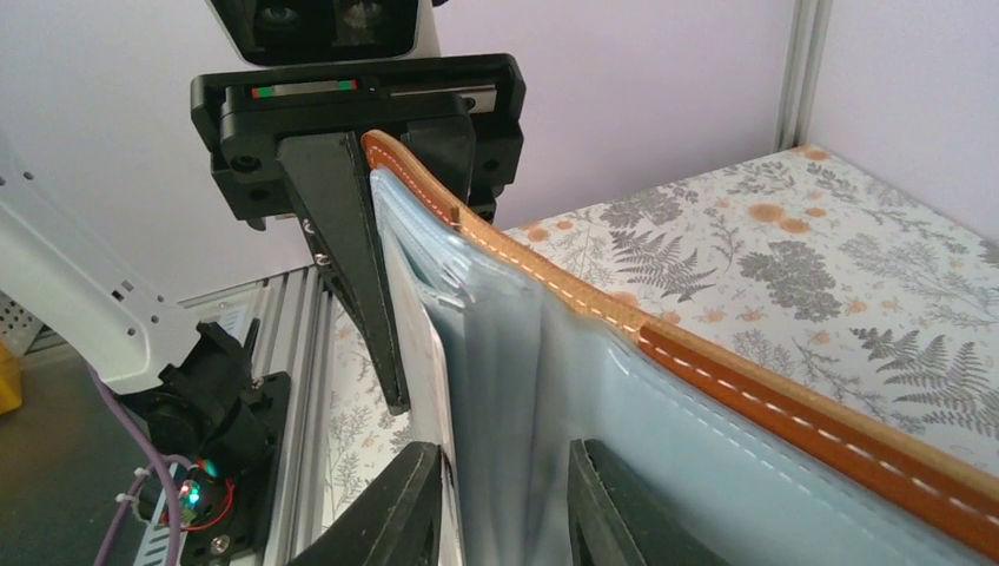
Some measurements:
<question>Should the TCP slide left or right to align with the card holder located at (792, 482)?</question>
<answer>In the photo, the card holder located at (792, 482) is found to the right of the gripper.</answer>
